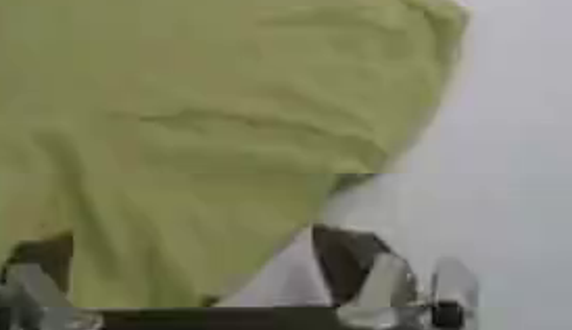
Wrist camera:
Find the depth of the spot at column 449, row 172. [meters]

0.26m

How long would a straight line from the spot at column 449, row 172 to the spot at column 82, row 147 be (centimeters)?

14cm

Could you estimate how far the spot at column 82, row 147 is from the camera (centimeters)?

26cm

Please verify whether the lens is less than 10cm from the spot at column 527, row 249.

no

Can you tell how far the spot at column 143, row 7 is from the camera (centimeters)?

35cm

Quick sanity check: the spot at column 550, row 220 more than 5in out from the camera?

yes

